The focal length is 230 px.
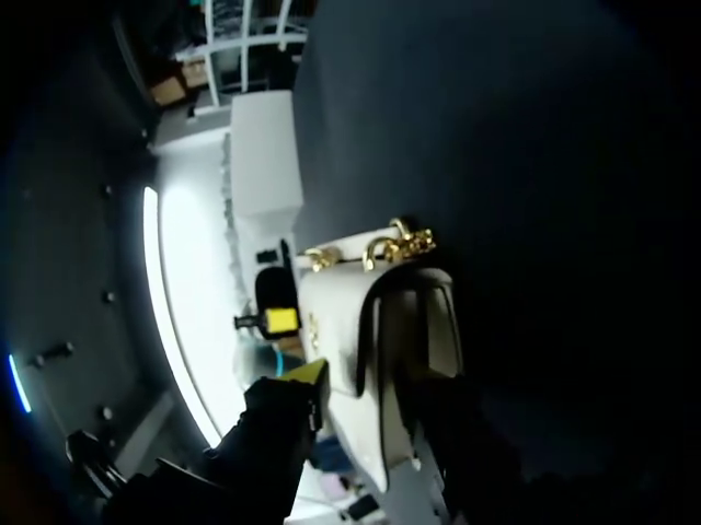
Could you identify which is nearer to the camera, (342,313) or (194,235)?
(342,313)

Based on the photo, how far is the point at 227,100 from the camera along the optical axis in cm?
225.6

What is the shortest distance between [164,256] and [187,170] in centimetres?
116.0

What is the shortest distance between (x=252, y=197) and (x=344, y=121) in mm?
296

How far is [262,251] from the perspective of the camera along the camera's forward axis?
215.5 cm

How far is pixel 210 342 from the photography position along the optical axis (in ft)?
7.268

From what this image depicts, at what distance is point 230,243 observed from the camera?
1.867 metres

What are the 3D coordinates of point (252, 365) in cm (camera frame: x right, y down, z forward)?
(-22.8, 19.6, 42.4)

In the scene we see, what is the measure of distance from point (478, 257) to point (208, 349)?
2.944 m

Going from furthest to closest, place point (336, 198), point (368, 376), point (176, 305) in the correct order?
1. point (176, 305)
2. point (336, 198)
3. point (368, 376)

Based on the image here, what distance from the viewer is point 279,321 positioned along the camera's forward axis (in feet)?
0.822

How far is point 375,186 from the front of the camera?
16.3 centimetres

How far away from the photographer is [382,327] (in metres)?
0.102

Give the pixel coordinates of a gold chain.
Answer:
(394, 243)

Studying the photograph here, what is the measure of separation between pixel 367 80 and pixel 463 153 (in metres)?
0.115

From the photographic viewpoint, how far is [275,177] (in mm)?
424

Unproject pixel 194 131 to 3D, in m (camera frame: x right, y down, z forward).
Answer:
(-2.360, -1.994, 2.203)

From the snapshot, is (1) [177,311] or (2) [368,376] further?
(1) [177,311]

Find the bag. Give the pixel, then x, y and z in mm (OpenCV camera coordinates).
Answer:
[334,316], at (-15, 25, 129)
